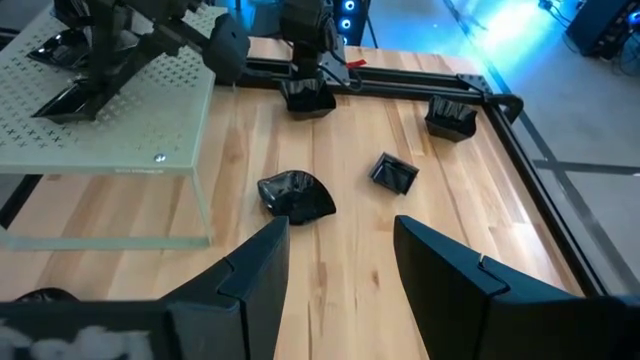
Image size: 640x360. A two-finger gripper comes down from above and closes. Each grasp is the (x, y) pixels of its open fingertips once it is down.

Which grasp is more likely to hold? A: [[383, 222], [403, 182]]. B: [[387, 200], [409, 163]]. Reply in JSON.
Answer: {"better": "B", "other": "finger_hits_object"}

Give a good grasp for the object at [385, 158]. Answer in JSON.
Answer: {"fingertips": [[368, 164], [416, 189]]}

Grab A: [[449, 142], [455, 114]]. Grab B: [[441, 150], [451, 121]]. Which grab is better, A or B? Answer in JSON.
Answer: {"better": "A", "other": "finger_hits_object"}

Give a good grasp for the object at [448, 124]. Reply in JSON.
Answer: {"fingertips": [[426, 104], [428, 133]]}

